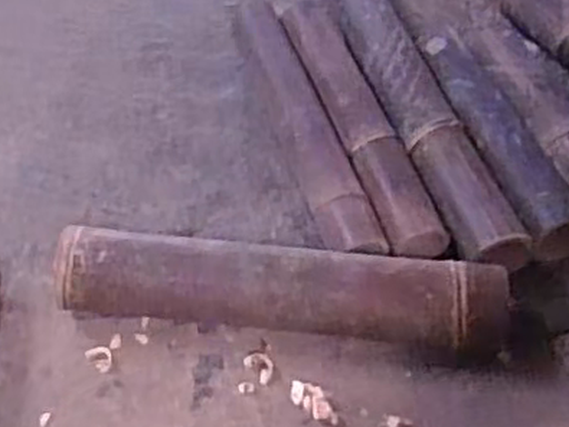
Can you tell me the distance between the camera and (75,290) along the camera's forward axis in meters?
0.715

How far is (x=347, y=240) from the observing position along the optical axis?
30.19 inches

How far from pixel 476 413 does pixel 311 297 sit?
0.162 m

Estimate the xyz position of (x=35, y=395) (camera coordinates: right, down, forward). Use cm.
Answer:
(-20.8, 15.2, 70.4)

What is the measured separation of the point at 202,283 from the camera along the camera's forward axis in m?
0.703

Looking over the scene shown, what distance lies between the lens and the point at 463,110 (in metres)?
0.851

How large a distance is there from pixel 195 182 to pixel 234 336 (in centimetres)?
19.0

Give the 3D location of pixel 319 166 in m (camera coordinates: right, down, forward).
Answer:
(0.033, -0.045, 0.807)

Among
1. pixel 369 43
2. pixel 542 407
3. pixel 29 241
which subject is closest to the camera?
pixel 542 407

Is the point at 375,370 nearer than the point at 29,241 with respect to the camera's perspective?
Yes

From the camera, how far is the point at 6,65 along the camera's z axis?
967 millimetres

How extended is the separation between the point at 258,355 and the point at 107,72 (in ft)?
1.339

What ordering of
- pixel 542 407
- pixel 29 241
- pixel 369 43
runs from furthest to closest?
pixel 369 43 > pixel 29 241 > pixel 542 407

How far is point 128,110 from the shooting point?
918mm

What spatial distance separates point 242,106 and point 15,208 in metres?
0.265

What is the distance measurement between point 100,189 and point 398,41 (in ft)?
1.156

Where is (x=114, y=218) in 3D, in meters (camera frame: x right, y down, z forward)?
(-0.166, 0.005, 0.824)

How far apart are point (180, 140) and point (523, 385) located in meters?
0.423

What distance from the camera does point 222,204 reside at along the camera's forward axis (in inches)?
33.30

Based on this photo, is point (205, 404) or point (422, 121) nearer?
point (205, 404)

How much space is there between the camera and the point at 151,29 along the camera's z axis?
1.010 metres

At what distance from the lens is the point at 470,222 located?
75.4 centimetres

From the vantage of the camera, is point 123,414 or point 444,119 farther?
point 444,119
